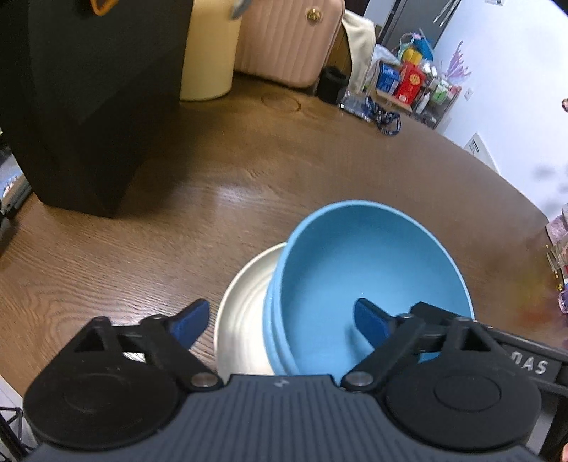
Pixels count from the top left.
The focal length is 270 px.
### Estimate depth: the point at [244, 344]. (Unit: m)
0.211 m

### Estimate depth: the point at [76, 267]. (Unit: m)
0.217 m

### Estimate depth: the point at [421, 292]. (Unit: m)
0.164 m

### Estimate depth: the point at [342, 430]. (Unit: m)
0.043 m

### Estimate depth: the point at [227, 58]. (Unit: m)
0.373 m

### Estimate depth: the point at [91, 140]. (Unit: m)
0.183 m

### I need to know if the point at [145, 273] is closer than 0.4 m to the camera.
yes

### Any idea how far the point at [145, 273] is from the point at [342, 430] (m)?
0.246 m

